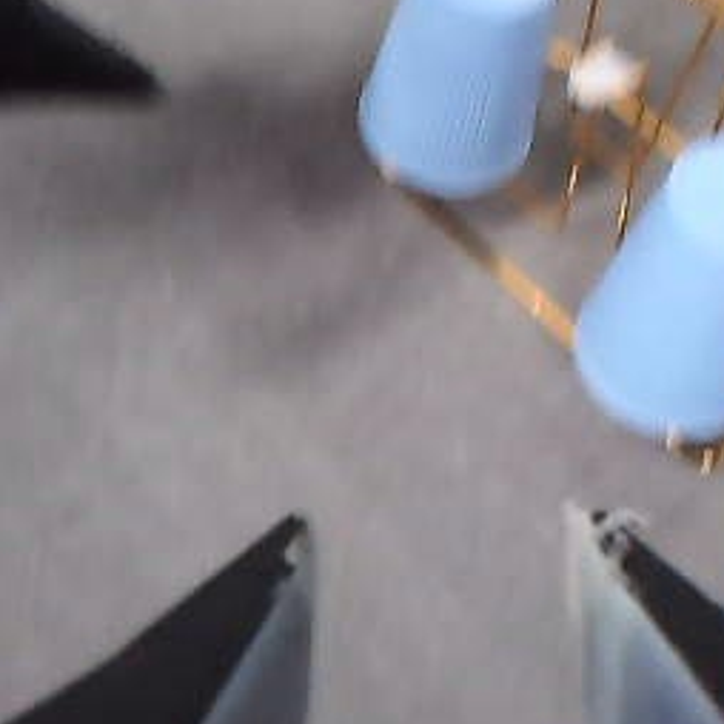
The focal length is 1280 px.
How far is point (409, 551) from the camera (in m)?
0.525
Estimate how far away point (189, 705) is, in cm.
8.9
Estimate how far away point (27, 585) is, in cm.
49.8
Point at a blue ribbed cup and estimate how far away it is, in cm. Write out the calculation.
Location: (448, 109)
Edge pixels: (385, 34), (544, 64)
Apparent span = √((544 - 385)² + (64 - 34)²) = 162 px
Actual span ≈ 6.7 cm
Depth = focal length · actual span / apparent span = 1280 · 6.7 / 162 = 52.9 cm
